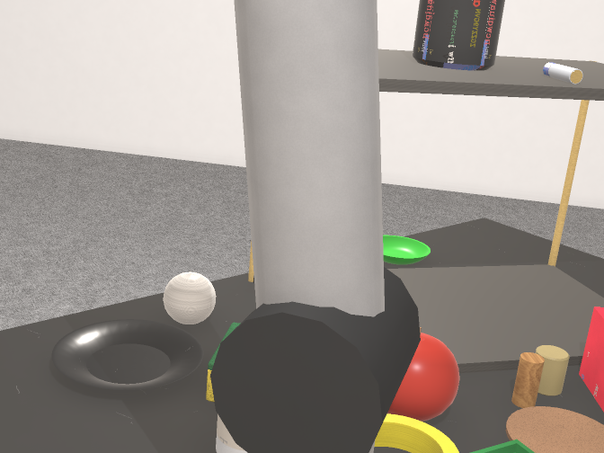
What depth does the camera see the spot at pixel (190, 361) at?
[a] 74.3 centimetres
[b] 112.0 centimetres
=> a
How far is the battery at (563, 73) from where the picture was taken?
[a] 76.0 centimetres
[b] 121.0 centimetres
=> a
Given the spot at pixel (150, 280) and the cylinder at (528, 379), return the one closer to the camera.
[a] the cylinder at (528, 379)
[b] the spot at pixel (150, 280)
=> a
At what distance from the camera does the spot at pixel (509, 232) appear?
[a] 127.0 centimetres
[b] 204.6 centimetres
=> a
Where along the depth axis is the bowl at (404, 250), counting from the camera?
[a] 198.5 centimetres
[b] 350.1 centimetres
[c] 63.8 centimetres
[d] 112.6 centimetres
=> d
